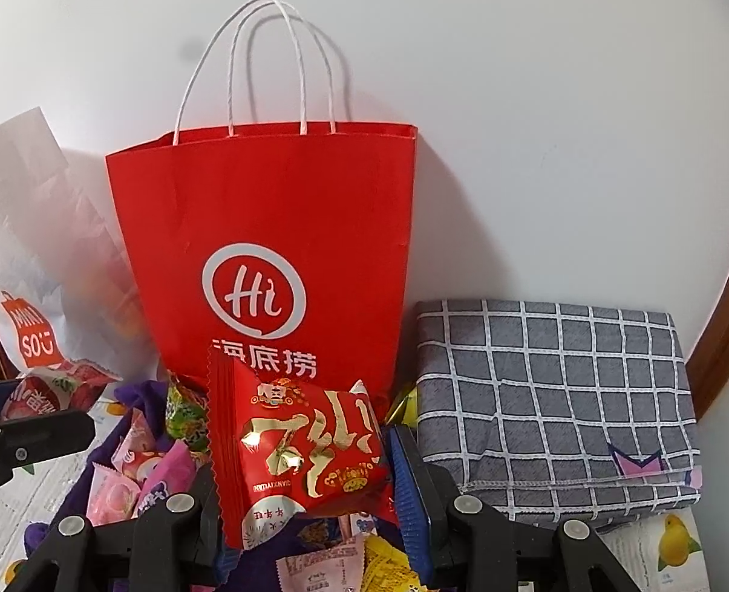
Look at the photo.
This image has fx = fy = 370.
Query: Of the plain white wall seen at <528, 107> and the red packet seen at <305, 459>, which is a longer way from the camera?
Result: The plain white wall
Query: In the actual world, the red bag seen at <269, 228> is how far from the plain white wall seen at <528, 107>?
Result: Approximately 248 millimeters
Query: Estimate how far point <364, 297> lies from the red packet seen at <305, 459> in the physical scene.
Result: Approximately 185 millimeters
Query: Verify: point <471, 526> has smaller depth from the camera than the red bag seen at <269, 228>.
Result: Yes
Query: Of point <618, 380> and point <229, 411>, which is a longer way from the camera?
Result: Point <618, 380>
